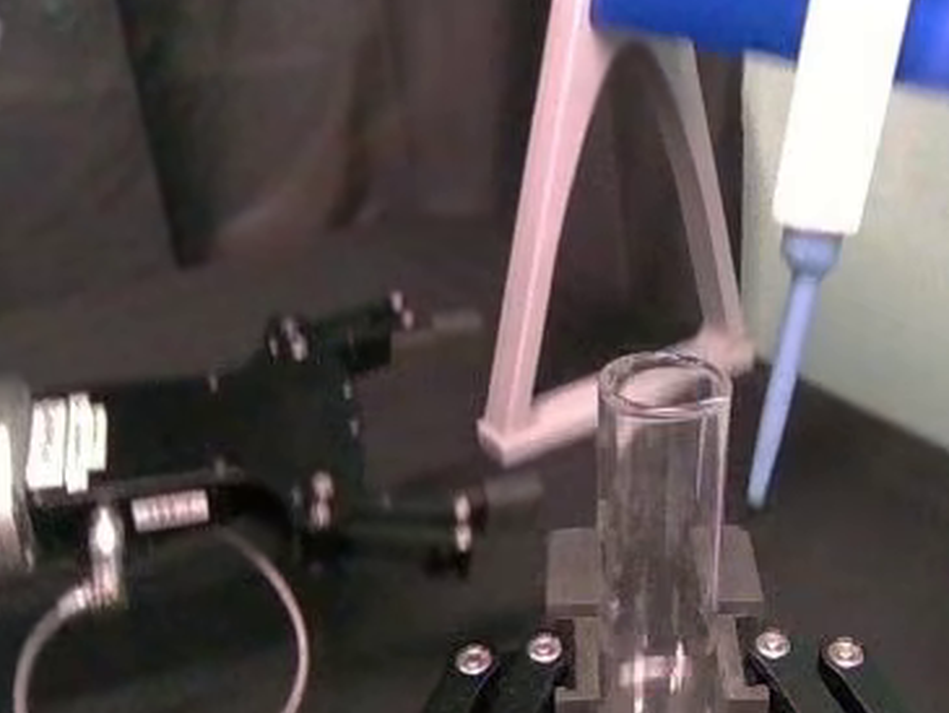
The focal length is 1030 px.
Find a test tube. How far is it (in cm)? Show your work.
Position in the image: (661, 448)
Edge pixels: (601, 559), (718, 559)
Size in pixels = 718 - 601 = 117 px
Real size ≈ 1.6 cm
Depth = focal length · real size / size in pixels = 1030 · 1.6 / 117 = 14.1 cm
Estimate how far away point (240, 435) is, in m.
0.318
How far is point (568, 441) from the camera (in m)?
0.520
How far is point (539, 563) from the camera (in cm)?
43.5
